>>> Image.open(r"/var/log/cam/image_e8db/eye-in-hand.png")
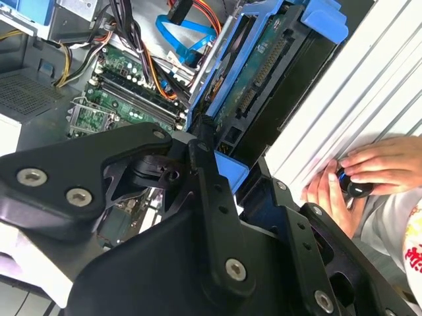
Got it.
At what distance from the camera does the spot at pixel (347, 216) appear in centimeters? 46.8
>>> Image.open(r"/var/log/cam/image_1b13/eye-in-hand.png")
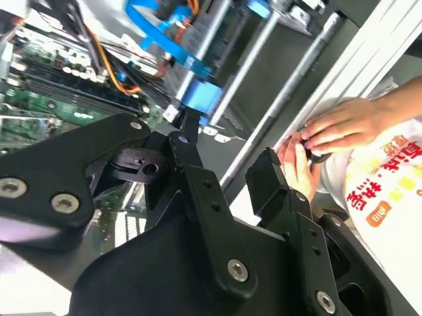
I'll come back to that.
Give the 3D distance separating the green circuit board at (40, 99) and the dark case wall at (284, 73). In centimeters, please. 28.8
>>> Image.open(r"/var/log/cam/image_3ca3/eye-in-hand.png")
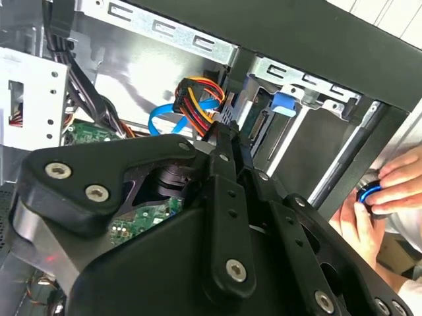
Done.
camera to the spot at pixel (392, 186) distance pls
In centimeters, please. 39.6
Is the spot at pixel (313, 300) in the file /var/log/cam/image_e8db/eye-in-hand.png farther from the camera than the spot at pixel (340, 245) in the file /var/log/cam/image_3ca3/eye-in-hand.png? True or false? False.
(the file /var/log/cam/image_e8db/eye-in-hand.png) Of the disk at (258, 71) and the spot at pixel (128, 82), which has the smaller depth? disk at (258, 71)
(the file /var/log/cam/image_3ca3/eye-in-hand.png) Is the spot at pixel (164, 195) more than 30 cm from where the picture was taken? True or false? False.
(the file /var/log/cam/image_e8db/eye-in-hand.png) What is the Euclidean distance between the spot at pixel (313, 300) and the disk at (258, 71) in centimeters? 8.9
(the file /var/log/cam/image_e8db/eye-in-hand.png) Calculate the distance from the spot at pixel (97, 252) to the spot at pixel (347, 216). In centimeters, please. 49.6
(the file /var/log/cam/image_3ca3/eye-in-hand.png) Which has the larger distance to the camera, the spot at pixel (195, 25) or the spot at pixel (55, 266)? spot at pixel (195, 25)
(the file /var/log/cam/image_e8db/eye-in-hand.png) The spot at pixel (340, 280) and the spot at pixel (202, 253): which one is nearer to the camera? spot at pixel (202, 253)
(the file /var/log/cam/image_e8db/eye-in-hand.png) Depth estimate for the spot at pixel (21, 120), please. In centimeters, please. 30.5
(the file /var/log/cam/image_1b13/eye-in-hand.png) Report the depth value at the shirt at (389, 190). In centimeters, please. 65.8
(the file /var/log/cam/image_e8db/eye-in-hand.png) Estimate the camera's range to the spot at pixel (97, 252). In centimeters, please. 6.5
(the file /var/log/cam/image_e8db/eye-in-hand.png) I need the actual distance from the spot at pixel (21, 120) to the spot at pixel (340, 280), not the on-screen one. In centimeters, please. 35.4
